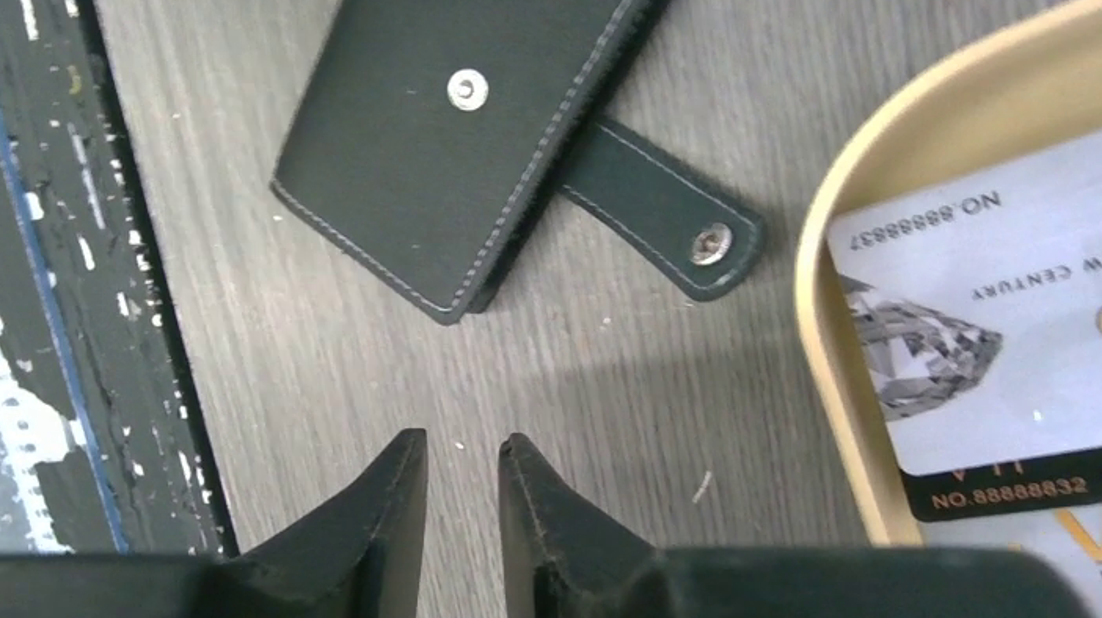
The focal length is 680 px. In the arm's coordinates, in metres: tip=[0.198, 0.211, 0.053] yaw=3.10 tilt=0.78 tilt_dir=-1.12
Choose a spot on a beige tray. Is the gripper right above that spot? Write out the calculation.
Beige tray: at (1041, 85)
Where the gripper would land: (530, 398)
Offset right in the picture: about 0.103 m
Offset up in the picture: about 0.074 m
Picture right, in the arm's axes = (cos(yaw), sin(yaw)) = (cos(3.10), sin(3.10)) = (-0.999, 0.042)
Picture up, in the arm's axes = (-sin(yaw), cos(yaw)) = (-0.042, -0.999)
Move = offset right * picture right + offset up * picture up = 0.103 * (-0.999, 0.042) + 0.074 * (-0.042, -0.999) = (-0.106, -0.070) m
Goal = tip + move = (0.198, 0.211) + (-0.106, -0.070) = (0.092, 0.141) m
Distance to move = sqrt((-0.106)^2 + (-0.070)^2) = 0.127 m
Lined up (within 0.02 m)? 0.127 >= 0.02, so no
